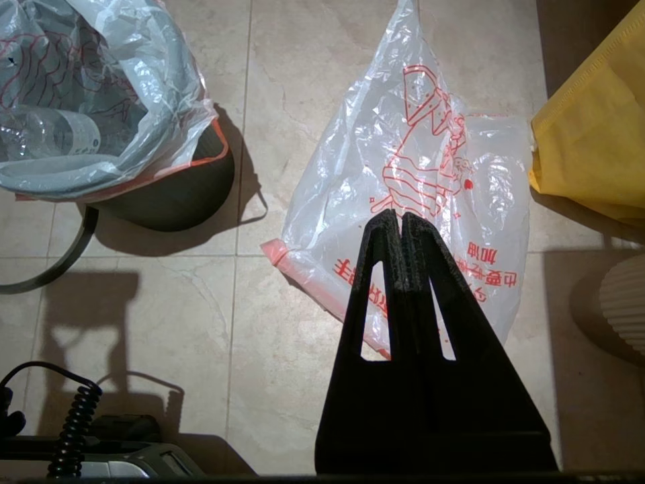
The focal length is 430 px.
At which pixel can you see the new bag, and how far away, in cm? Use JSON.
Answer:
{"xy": [404, 169], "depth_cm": 62.3}

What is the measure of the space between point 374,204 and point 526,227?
8.54 inches

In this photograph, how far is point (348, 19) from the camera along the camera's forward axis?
2.469 ft

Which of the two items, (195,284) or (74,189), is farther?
(195,284)

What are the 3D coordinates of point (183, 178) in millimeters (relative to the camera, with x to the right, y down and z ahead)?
(-174, -80, 562)

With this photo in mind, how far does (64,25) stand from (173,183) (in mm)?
220

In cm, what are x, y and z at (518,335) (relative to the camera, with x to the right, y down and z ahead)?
(29.7, 14.3, 62.5)

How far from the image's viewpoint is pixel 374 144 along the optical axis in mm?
622

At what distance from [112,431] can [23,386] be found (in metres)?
0.243

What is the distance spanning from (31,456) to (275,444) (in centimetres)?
30.1

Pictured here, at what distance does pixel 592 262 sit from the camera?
63.3 cm

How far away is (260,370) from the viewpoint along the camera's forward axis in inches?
25.68

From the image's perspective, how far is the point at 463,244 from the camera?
578 mm

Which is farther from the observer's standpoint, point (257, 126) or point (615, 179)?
point (257, 126)

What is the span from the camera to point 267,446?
626 mm

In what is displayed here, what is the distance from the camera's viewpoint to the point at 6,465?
41.1 centimetres

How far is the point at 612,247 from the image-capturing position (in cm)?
63.4
